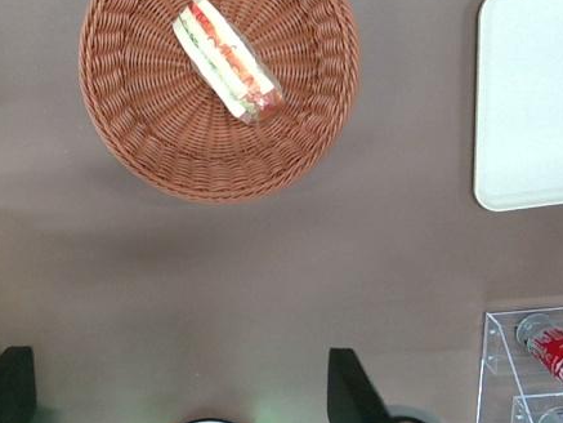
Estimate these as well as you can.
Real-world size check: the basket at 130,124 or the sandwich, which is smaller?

The sandwich.

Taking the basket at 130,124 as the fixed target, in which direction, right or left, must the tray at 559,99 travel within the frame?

Left.

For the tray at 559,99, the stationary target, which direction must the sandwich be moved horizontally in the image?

Right.

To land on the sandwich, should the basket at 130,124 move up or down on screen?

Up.

